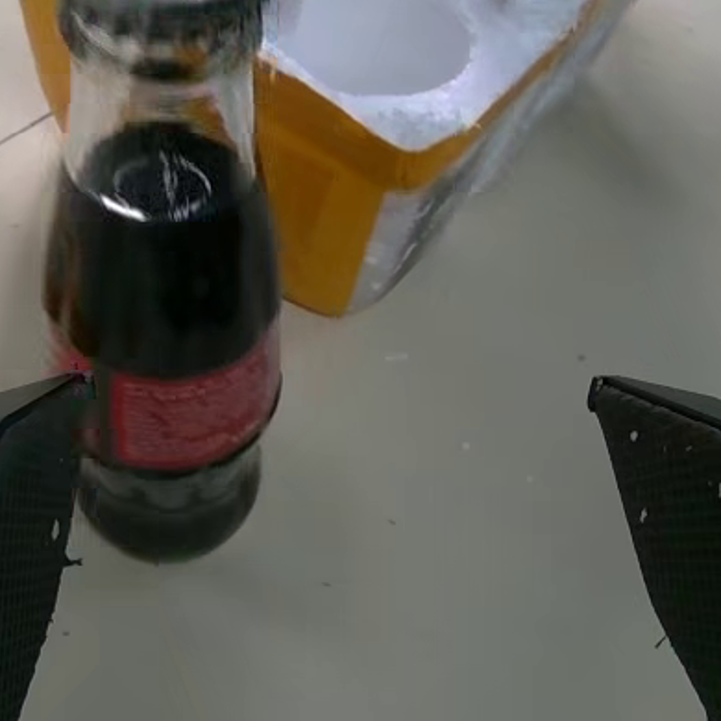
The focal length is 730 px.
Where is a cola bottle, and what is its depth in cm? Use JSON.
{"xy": [159, 285], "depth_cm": 13.2}
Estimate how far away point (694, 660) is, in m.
0.078
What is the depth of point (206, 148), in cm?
12.3
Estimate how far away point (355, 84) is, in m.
0.206
